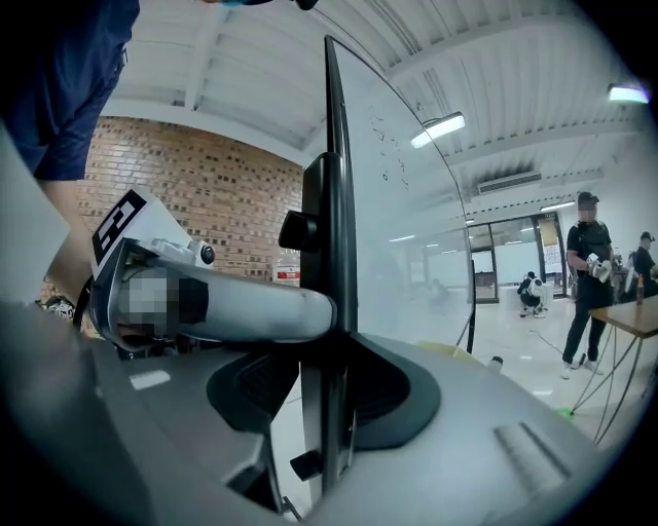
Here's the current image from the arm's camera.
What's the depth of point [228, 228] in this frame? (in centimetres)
104.5

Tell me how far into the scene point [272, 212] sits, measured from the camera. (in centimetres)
131.2

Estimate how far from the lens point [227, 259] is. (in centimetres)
102.8

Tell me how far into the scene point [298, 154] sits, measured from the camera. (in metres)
1.562

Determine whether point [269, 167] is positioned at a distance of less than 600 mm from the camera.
nope

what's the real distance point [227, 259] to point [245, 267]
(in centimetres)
14.6

